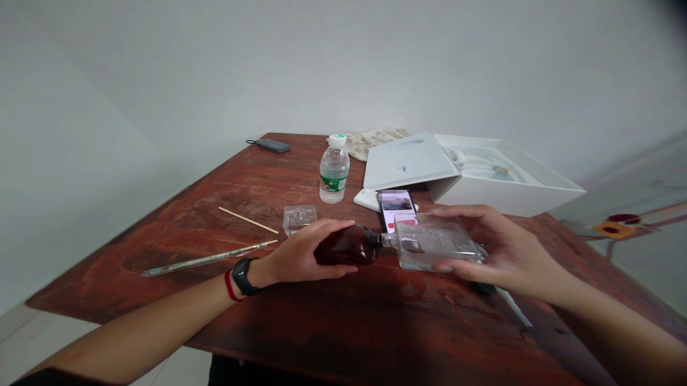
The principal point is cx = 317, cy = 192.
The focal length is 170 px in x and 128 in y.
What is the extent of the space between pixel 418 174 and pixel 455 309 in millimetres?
340

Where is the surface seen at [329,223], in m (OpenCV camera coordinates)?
(0.018, 0.062, 0.249)

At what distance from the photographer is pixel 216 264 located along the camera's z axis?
311 mm

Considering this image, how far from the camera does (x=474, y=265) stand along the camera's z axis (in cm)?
15.3

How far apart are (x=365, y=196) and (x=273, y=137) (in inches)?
25.07

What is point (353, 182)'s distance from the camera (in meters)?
0.53

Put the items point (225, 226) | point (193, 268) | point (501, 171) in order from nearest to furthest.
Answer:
point (193, 268)
point (225, 226)
point (501, 171)

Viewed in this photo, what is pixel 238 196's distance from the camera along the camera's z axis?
475mm

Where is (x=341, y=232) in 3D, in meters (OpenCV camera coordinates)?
(0.035, 0.079, 0.247)

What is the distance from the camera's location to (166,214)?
412 millimetres

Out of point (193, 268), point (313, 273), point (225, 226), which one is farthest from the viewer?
point (225, 226)

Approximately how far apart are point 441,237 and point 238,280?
287 mm

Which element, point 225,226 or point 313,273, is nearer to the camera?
point 313,273

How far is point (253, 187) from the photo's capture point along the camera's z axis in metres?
0.51

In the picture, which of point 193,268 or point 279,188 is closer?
point 193,268

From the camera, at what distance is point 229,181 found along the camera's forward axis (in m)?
0.53

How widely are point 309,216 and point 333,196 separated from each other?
0.12 metres

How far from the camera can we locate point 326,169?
357 mm

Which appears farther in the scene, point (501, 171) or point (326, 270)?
point (501, 171)

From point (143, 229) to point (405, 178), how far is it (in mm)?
637

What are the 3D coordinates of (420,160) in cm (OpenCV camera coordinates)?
(27.2, -11.2, 44.3)

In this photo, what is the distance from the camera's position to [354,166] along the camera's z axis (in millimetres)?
603

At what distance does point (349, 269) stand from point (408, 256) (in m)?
0.08
